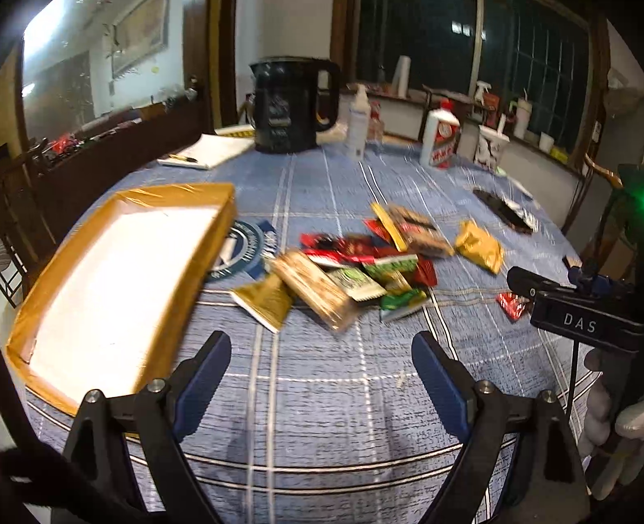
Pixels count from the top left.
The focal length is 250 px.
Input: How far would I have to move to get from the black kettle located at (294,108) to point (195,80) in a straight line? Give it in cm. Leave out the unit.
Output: 136.8
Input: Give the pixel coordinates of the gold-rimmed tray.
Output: (118,280)
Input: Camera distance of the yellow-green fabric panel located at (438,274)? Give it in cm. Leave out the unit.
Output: Not found
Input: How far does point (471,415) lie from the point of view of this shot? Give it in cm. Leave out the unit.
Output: 5.7
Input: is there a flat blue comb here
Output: No
